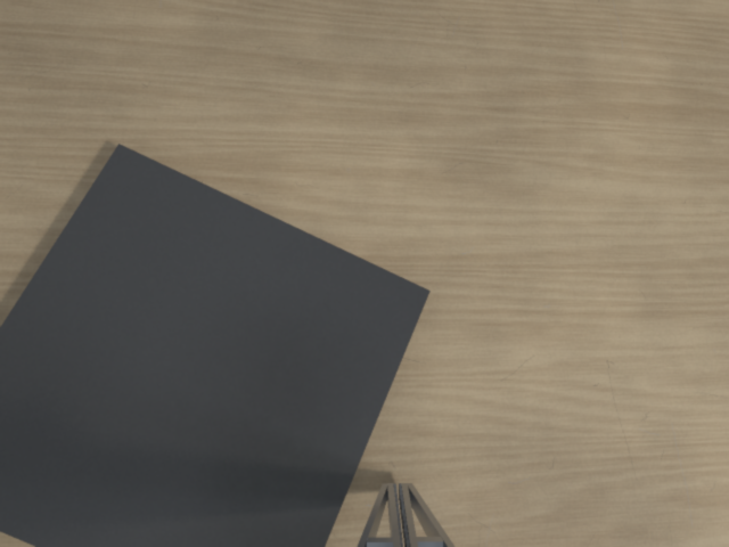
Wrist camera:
- What depth does the camera see the spot at (432, 350) at?
- 15.4 centimeters
- Depth check: is the tile at (190, 372) in front of the spot at (576, 163) from the camera's point of view?
- Yes
- camera to the spot at (73, 25) distance pls
- 15.8 centimeters
- what depth is the spot at (414, 345) at
- 15.3 centimeters
- In the actual world, the spot at (432, 350) is how far from the tile at (190, 372)?
- 7.2 centimeters
- Is the spot at (673, 344) out past 7 centimeters from the camera?
- Yes
